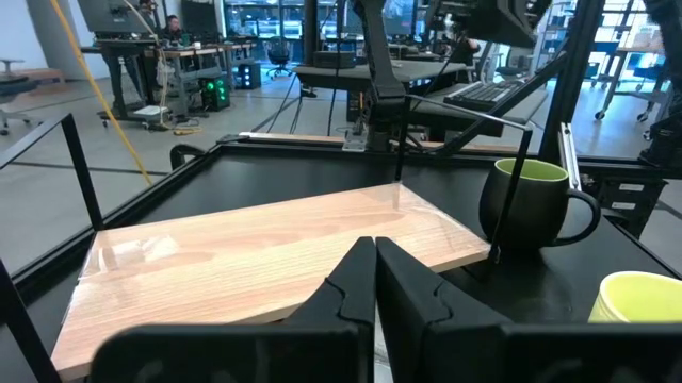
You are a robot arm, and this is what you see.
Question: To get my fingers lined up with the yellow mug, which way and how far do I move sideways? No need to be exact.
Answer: Right: 222 mm

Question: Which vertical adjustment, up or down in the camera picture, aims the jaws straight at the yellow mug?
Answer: Down

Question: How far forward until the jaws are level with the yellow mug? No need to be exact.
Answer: 128 mm

